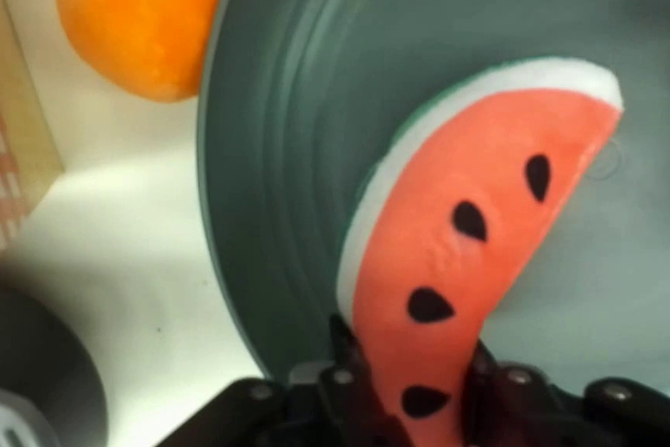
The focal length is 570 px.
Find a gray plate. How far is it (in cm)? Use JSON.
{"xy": [658, 289], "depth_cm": 19.9}
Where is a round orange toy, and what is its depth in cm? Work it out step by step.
Location: (142, 46)
Endpoints: (75, 51), (204, 51)
Apparent span = 204 - 75 = 129 px
Actual span ~ 3.6 cm
Depth = focal length * actual span / apparent span = 570 * 3.6 / 129 = 15.9 cm
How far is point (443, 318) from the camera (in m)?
0.138
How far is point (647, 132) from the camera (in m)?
0.186
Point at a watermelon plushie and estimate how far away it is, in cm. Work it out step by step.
Location: (455, 225)
Endpoints: (360, 201), (520, 272)
Apparent span = sqrt((520 - 360)**2 + (272 - 201)**2) = 175 px
Actual span ~ 4.3 cm
Depth = focal length * actual span / apparent span = 570 * 4.3 / 175 = 14.0 cm
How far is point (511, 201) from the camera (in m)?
0.134
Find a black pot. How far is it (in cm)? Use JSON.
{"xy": [43, 350], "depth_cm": 19.0}
